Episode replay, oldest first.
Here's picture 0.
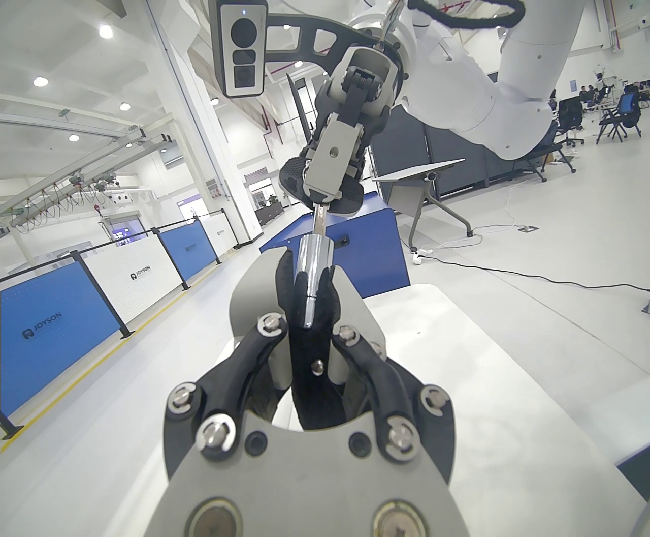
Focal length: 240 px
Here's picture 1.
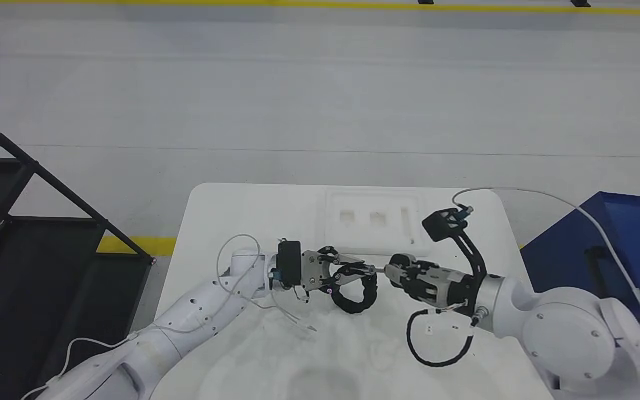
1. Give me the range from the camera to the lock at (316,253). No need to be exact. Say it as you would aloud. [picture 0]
Five inches
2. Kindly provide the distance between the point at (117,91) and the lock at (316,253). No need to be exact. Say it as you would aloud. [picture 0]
Two hundred sixty-three inches
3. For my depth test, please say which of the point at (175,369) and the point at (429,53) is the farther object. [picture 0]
The point at (175,369)
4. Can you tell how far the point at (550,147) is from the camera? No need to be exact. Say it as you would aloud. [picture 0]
One hundred twenty-five inches
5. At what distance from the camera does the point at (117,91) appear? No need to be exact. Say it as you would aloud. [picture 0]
One hundred seventy-two inches
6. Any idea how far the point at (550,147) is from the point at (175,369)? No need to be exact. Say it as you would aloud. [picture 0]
Two hundred eight inches
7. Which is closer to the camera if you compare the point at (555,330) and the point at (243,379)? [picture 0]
The point at (243,379)
